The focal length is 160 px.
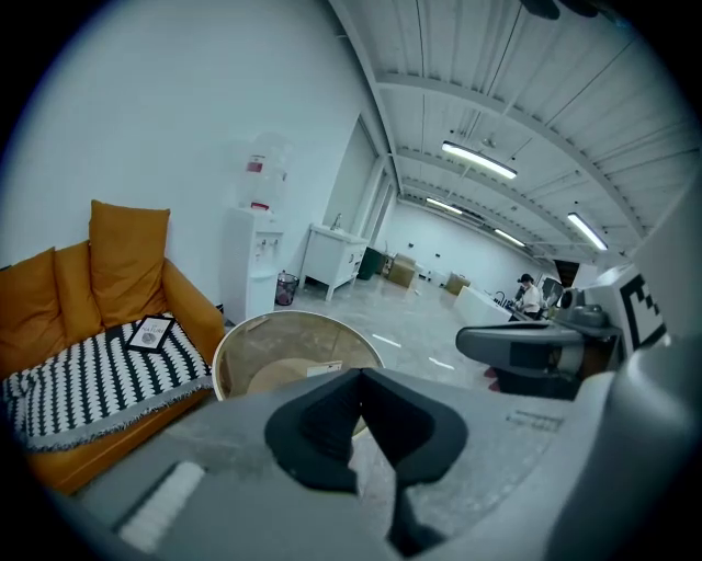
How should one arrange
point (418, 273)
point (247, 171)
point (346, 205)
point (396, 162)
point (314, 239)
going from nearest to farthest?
1. point (247, 171)
2. point (314, 239)
3. point (346, 205)
4. point (396, 162)
5. point (418, 273)

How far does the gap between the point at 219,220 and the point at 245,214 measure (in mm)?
216

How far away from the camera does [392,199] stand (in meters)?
4.372

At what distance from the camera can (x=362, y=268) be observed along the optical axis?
290.7cm

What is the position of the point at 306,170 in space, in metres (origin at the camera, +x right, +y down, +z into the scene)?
(-0.425, -1.025, 1.300)

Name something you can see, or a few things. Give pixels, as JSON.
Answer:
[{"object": "person", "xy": [530, 293]}]

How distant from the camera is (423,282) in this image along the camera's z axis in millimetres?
4804

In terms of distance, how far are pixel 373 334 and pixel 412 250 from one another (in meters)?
4.082

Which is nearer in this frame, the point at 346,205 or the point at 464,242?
the point at 346,205

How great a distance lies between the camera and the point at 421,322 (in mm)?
2118

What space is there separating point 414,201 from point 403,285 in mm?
2859

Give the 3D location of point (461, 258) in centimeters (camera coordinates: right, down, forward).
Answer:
(333.4, -77.4, 456.4)

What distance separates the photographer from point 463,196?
3.510 m

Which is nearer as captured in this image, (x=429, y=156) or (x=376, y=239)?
(x=429, y=156)

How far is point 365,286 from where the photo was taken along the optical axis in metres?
2.756

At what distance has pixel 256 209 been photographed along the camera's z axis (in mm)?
840

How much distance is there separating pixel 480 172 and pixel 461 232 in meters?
2.427

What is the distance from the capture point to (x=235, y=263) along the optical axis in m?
0.893
